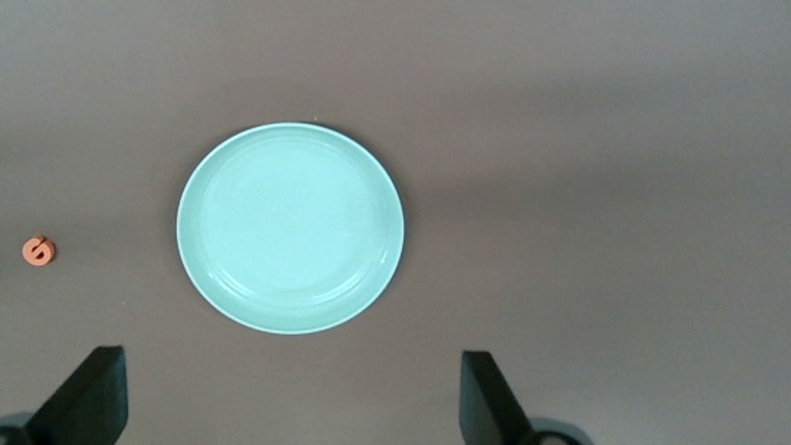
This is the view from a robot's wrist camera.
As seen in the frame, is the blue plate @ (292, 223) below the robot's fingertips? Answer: No.
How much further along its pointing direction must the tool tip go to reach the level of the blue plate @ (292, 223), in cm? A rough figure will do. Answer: Around 34 centimeters to go.
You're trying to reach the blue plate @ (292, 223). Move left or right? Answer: Left, that's it.
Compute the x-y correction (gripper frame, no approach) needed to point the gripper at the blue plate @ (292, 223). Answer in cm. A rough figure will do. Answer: It's 3 centimeters to the left and 4 centimeters down.
